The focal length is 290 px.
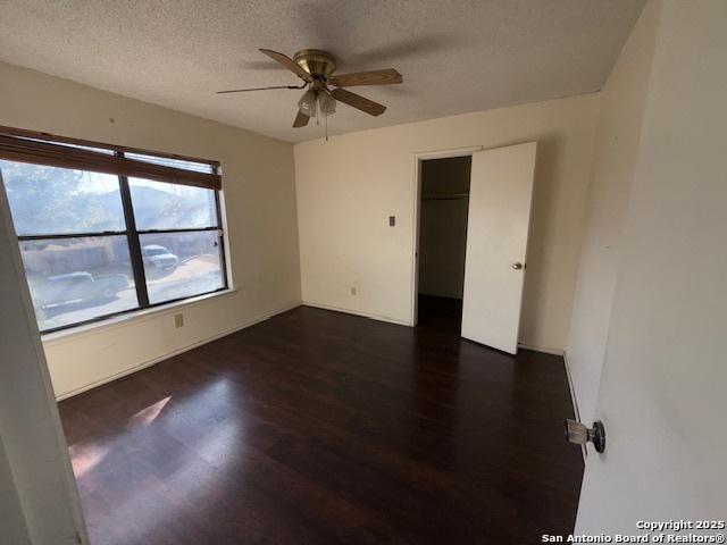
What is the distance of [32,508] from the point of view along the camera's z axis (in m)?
0.48

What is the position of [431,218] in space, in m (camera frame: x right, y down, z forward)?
(1.10, -0.88, 4.76)

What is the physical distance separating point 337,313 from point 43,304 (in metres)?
2.78

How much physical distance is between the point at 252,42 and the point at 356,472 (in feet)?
7.99

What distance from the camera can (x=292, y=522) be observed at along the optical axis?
1.34m

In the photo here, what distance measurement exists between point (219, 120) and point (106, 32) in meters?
1.50

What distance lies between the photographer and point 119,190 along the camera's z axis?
2.44m

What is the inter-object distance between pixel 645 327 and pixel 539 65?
2.12m

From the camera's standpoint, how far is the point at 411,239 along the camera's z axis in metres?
3.38

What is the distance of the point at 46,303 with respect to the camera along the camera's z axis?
2.15 m

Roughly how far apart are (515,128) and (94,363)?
413cm

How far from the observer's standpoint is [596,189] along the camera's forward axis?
2107mm

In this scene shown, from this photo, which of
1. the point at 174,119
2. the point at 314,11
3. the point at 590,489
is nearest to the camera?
the point at 590,489

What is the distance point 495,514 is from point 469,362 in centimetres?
142

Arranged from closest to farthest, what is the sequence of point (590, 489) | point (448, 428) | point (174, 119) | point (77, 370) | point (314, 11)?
1. point (590, 489)
2. point (314, 11)
3. point (448, 428)
4. point (77, 370)
5. point (174, 119)

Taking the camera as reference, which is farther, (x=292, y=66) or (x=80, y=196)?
(x=80, y=196)

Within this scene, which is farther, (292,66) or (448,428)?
(448,428)

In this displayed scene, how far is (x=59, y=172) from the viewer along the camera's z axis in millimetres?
2113

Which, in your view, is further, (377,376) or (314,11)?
(377,376)

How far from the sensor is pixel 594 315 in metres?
1.83

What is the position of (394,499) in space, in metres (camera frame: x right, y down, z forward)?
(0.15, 1.11, 1.44)

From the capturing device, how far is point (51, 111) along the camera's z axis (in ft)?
6.60

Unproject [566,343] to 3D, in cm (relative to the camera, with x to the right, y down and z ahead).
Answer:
(189, 66, 274)
